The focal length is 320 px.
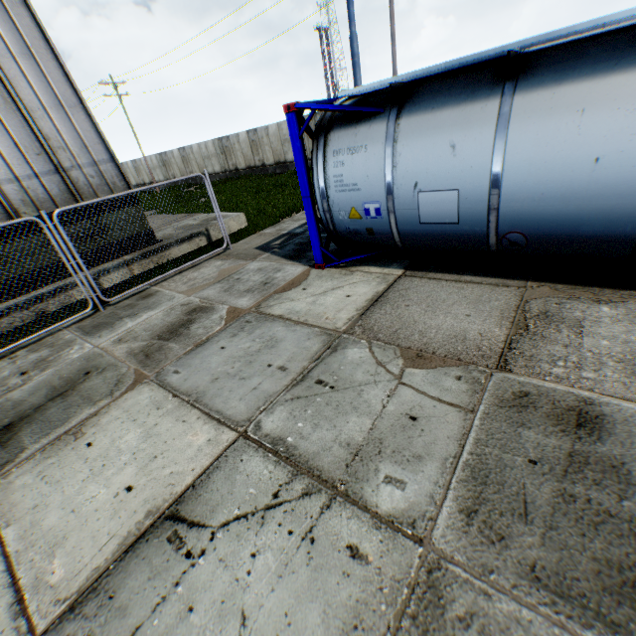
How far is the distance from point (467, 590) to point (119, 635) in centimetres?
225

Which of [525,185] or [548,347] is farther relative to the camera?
[525,185]

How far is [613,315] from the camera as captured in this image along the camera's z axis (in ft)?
12.6

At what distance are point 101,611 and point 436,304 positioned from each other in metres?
4.75

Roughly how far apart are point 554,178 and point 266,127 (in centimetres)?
2683

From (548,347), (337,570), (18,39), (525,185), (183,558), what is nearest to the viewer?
(337,570)

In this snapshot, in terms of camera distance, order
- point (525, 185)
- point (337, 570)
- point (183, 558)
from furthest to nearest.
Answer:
point (525, 185) > point (183, 558) > point (337, 570)

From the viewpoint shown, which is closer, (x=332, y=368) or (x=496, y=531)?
(x=496, y=531)

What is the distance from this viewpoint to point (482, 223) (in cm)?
461

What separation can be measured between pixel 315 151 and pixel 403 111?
164cm

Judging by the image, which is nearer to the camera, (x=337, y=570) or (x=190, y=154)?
(x=337, y=570)

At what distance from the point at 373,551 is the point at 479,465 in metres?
1.09

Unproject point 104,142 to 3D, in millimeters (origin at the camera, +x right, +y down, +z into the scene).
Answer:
(-5939, -4886, 8859)

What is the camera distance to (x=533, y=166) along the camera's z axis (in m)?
3.91

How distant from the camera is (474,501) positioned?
2373mm

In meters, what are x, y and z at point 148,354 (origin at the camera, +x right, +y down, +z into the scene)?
(-2.73, 0.58, 5.12)

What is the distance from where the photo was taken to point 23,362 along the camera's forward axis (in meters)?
5.70

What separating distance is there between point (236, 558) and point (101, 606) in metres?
0.96

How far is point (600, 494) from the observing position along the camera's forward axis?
2.26 meters

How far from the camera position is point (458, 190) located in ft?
14.8

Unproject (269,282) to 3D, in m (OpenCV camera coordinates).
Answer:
(-1.02, -0.75, 6.75)

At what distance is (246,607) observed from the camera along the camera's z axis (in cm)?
208

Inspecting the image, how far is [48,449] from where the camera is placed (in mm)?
3680
